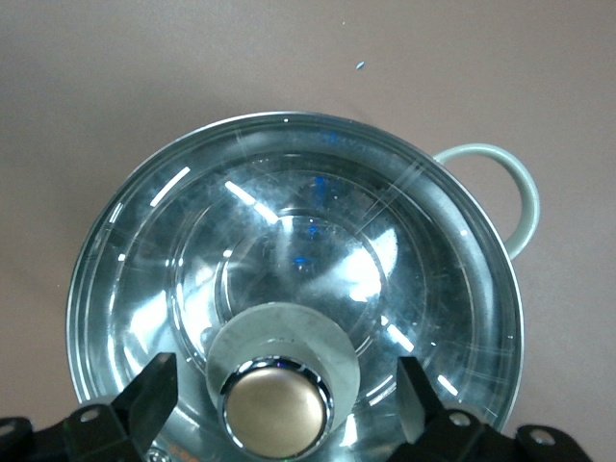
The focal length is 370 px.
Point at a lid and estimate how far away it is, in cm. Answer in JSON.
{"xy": [318, 212], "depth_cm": 26.7}
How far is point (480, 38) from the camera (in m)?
0.296
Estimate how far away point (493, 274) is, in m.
0.189
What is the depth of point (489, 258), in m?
0.188
